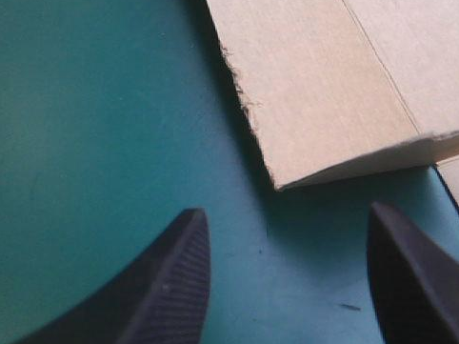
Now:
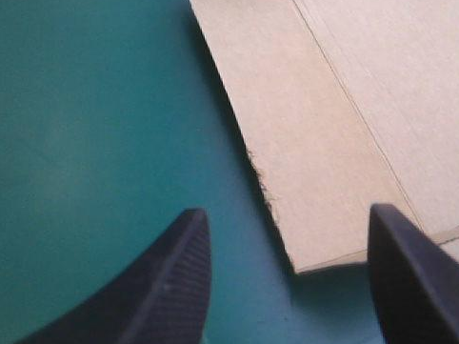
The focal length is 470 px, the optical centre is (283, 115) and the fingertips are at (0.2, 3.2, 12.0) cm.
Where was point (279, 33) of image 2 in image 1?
out of view
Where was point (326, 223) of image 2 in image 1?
[316, 135]
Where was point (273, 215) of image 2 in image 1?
[251, 122]
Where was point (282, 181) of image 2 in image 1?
[263, 85]
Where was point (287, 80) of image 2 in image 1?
out of view
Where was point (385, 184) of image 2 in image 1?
[387, 101]
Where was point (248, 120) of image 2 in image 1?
[223, 13]
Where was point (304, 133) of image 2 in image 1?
[293, 35]
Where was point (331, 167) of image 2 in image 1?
[324, 76]
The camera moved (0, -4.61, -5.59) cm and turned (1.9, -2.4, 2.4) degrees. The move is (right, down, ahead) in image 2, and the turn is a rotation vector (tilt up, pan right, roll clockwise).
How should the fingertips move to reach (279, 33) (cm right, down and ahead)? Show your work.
Match in image 1: out of view, so can't triangulate
Depth by eye ≈ 35.3 cm
Right of the camera = (x − centre x) × depth / focal length = (279 − 283) × 35.3 / 470 = -0.3 cm
Down from the camera = (y − centre y) × depth / focal length = (33 − 115) × 35.3 / 470 = -6.2 cm
From the fingertips = (right, down, depth) − fingertips = (-0.3, -6.2, 35.3) − (0.2, 3.2, 12.0) = (-0.5, -9.4, 23.3) cm
If I closed now, would that point be between the fingertips? no
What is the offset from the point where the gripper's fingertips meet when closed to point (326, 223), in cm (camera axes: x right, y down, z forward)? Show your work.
Match in image 1: (316, 135)
Lens distortion: small
Without the rotation = (316, 135) rotated by (-1.9, 2.4, -2.4) degrees = (337, 149)
Parallax in y = 149 − 223 = -74 px
Pixels from centre = 149 − 115 = 34 px
Depth = (focal length × move down − pixels from centre × move ahead) / parallax = (470 × (-4.61) − 34 × (-5.59)) / (-74) = (-2166.7 − (-190.06)) / (-74) = -1976.64 / (-74) = 26.7 cm
Right of the camera = (x − centre x) × depth / focal length = (326 − 283) × 26.7 / 470 = 2.4 cm
Down from the camera = (y − centre y) × depth / focal length = (223 − 115) × 26.7 / 470 = 6.1 cm
From the fingertips = (right, down, depth) − fingertips = (2.4, 6.1, 26.7) − (0.2, 3.2, 12.0) = (2.2, 2.9, 14.7) cm
If I closed now, would that point be between the fingertips? no
